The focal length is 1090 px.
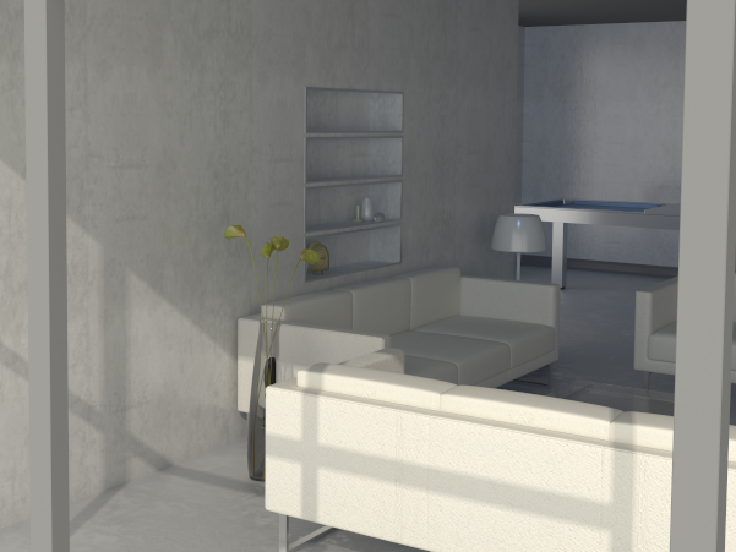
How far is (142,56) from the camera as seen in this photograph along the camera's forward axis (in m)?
4.44

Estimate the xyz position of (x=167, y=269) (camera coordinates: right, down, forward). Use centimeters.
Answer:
(-86, -3, 468)

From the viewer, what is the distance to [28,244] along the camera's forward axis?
1.70 m

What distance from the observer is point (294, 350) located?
4892 millimetres

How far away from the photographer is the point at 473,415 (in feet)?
11.2

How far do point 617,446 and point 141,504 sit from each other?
2.05 meters

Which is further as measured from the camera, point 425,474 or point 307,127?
point 307,127

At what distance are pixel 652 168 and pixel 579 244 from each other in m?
1.09

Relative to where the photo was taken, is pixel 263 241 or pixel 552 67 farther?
pixel 552 67

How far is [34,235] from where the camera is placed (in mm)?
1690

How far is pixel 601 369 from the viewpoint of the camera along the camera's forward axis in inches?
264

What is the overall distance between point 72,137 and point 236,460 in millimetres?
1620

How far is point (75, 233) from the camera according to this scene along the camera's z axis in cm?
424

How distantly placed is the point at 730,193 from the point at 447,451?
2.39 m

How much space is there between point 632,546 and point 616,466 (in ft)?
0.74

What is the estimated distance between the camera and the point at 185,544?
3950 mm

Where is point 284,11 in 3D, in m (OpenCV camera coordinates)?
(-0.40, -1.28, 5.18)

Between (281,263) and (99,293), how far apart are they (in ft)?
3.83

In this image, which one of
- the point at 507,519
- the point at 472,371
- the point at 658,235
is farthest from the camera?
the point at 658,235

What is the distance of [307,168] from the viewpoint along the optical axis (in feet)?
19.1

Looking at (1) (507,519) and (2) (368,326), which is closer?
(1) (507,519)

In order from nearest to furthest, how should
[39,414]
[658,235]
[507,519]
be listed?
[39,414] < [507,519] < [658,235]

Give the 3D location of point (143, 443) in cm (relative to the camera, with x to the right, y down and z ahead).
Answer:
(-94, 70, 467)
